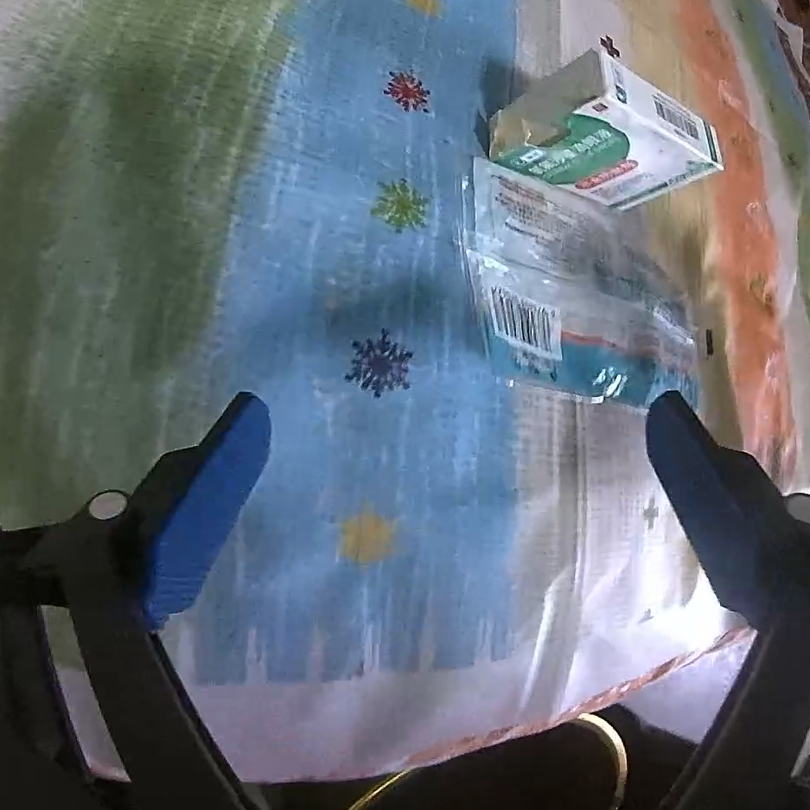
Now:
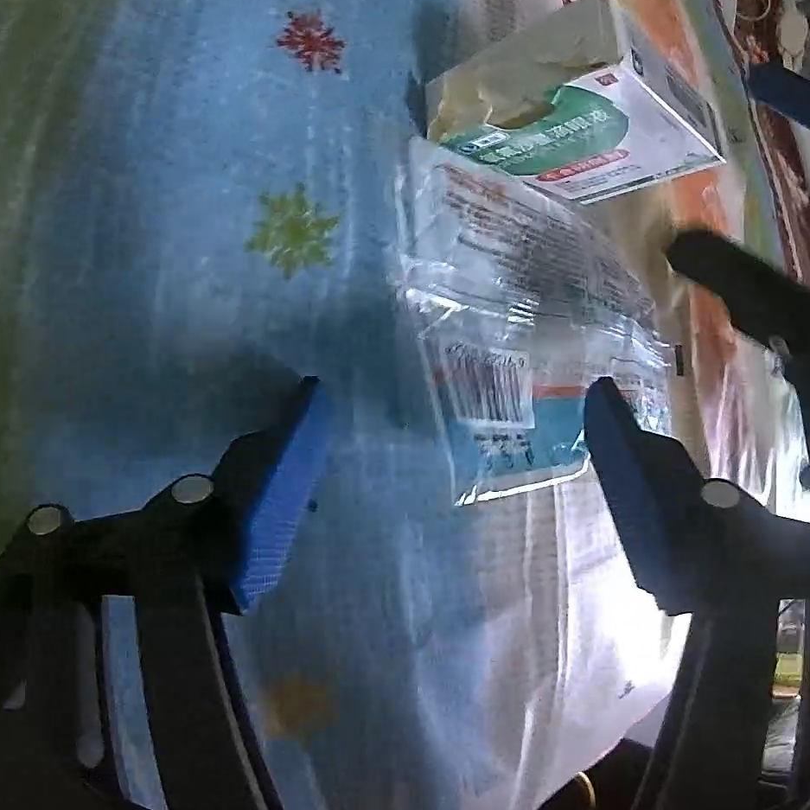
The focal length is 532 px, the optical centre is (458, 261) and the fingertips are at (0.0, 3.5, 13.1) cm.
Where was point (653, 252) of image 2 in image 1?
[688, 254]
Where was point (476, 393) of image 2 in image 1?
[512, 322]
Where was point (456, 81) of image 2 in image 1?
[507, 115]
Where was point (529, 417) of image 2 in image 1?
[557, 352]
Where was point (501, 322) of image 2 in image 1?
[538, 283]
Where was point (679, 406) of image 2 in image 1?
[708, 380]
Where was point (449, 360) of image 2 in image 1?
[493, 297]
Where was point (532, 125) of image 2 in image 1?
[559, 144]
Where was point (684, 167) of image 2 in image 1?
[688, 174]
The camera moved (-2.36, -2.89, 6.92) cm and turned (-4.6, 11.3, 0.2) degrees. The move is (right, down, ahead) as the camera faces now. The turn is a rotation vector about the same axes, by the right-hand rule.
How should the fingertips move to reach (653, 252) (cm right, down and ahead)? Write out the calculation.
In image 1: (688, 254)
Lens distortion: too large to triangulate
Depth ~ 27.3 cm
Right of the camera ~ 10.4 cm
Down from the camera ~ -0.5 cm
Offset = (right, down, depth) - fingertips = (10.4, -0.5, 27.3) - (0.0, 3.5, 13.1) = (10.4, -4.0, 14.2) cm
Between the fingers? no
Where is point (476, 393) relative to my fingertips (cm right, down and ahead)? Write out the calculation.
In image 1: (512, 322)
Lens distortion: small
Corrected for the turn = (512, 322) rotated by (4.6, -11.3, -0.2) degrees = (407, 279)
Shift in y = 279 - 393 = -114 px
Pixels from centre = 279 - 261 = 18 px
Depth = (focal length * move down - pixels from centre * move ahead) / shift = (532 * (-2.89) - 18 * 6.92) / (-114) = (-1537.48 - 124.56) / (-114) = -1662.04 / (-114) = 14.6 cm
Right of the camera = (x - centre x) * depth / focal length = (476 - 458) * 14.6 / 532 = 0.5 cm
Down from the camera = (y - centre y) * depth / focal length = (393 - 261) * 14.6 / 532 = 3.6 cm
Offset = (right, down, depth) - fingertips = (0.5, 3.6, 14.6) - (0.0, 3.5, 13.1) = (0.5, 0.1, 1.5) cm
Between the fingers? maybe
